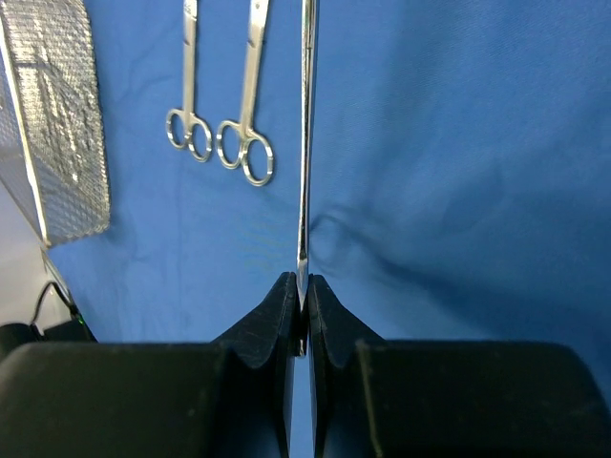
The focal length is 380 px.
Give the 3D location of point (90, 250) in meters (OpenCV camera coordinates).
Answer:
(-0.287, 0.030, 0.502)

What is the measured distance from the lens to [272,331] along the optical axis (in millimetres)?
86

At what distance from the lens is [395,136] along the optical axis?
0.471 feet

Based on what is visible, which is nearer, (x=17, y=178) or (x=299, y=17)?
(x=299, y=17)

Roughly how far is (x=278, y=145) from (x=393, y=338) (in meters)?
0.109

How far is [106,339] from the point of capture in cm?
55.2

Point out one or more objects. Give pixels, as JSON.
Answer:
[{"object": "held instrument", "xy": [305, 143]}]

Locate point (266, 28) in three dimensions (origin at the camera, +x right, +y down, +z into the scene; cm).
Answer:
(-1.8, -9.6, 17.9)

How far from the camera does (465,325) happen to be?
14.2 centimetres

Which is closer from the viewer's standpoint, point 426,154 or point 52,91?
point 426,154

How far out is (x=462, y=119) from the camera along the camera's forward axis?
12.4 centimetres

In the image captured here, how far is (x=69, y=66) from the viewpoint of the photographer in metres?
0.379

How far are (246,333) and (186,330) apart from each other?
10.78 inches

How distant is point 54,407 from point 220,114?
21.1cm

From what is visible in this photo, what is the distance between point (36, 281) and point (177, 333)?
0.661 meters

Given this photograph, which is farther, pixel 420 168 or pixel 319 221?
pixel 319 221

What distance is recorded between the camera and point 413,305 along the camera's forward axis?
156 millimetres

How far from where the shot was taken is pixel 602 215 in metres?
0.104
